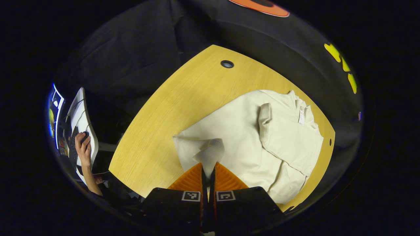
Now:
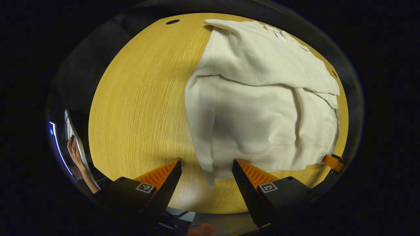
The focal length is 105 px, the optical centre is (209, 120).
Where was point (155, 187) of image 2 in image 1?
on the gripper
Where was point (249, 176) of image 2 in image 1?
on the gripper
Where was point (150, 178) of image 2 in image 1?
on the gripper
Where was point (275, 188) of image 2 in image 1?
on the gripper
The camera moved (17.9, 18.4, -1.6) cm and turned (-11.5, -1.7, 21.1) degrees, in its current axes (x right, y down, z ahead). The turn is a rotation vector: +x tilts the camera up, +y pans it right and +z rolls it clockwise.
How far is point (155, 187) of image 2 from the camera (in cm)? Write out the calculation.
Match in image 1: it moves with the camera, so can't triangulate
Estimated depth ≈ 6.2 cm
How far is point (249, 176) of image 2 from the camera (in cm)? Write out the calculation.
Match in image 1: it moves with the camera, so can't triangulate
Estimated depth ≈ 9.1 cm
